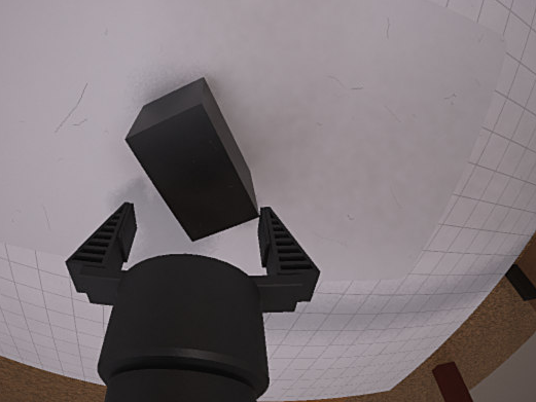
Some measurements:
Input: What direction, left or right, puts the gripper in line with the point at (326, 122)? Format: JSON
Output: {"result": "right"}
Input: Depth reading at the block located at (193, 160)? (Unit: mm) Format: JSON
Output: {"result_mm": 175}
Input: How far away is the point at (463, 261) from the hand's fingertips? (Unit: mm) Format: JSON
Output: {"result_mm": 342}
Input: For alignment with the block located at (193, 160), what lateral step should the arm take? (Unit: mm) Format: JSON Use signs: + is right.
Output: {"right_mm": -1}
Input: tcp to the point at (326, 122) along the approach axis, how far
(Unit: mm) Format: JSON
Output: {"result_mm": 71}
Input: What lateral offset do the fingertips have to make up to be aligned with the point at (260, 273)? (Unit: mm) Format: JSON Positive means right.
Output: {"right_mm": 49}
